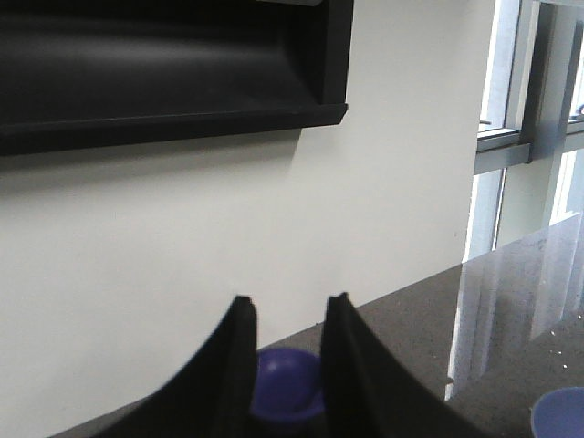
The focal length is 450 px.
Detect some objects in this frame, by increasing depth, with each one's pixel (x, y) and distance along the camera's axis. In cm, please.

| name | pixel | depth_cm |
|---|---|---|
| black shelf | [74, 75] | 33.7 |
| blue bowl | [559, 413] | 41.9 |

